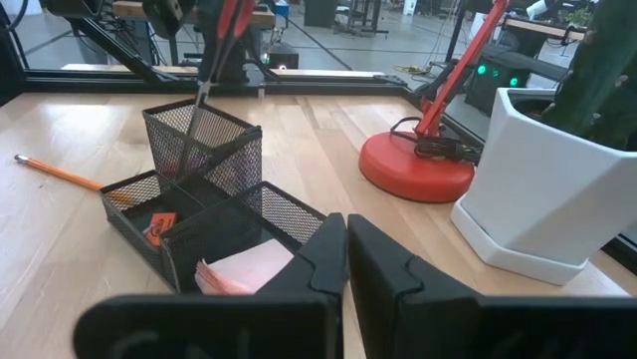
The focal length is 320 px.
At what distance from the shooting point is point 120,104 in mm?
538

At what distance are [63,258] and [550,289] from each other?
0.42 meters

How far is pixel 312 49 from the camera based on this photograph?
425.8cm

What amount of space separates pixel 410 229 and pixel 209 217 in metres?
0.20

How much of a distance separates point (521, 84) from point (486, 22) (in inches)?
126.10

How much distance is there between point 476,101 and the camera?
3354 mm

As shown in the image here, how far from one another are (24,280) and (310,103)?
0.49 meters

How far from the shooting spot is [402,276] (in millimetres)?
65

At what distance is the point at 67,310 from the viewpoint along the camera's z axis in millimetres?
227

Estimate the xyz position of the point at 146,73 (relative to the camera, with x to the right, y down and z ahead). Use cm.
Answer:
(-30.7, -19.0, 58.0)

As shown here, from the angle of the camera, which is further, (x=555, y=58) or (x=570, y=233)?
(x=555, y=58)

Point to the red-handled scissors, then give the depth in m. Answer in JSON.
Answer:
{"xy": [221, 41], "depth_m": 0.263}

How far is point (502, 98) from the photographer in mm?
283

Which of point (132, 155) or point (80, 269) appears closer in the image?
point (80, 269)

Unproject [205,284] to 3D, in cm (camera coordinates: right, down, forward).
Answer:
(-8.1, 7.6, 23.4)

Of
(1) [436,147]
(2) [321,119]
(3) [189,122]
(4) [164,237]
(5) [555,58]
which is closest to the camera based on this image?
(4) [164,237]

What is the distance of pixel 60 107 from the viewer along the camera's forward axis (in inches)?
19.86

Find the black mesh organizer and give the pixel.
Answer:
[201, 217]

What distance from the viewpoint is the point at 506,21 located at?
10.635 ft
